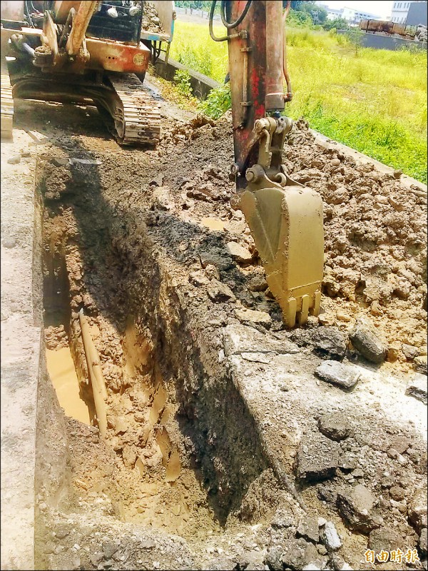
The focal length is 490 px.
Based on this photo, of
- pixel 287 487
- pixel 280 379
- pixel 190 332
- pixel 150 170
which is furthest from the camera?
pixel 150 170

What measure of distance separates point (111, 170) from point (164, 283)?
2312 mm

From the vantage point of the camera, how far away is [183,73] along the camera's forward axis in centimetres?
820

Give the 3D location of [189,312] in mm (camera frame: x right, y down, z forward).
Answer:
(-182, 198, 3621)

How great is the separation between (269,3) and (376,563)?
3.09m

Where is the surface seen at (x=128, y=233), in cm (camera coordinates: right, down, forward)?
(-87, -54, 503)

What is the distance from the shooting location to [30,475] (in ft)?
7.42

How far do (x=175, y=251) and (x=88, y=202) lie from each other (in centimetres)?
184

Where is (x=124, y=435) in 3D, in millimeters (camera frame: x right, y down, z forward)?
(-750, 1259, 4109)

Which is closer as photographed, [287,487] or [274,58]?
[287,487]

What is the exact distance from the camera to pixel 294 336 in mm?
3250

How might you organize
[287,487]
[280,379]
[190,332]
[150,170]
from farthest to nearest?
[150,170] → [190,332] → [280,379] → [287,487]

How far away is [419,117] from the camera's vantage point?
3.40m

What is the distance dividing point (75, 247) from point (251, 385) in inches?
134

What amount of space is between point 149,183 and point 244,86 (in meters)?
2.33

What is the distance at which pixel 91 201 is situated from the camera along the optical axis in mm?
5574

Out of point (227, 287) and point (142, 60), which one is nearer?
point (227, 287)

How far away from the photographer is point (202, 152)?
244 inches

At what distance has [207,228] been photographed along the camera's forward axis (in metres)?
4.59

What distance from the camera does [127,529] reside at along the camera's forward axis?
245 centimetres

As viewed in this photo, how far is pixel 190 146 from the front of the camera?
652cm

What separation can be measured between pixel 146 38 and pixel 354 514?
22.1ft

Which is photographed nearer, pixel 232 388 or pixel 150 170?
pixel 232 388
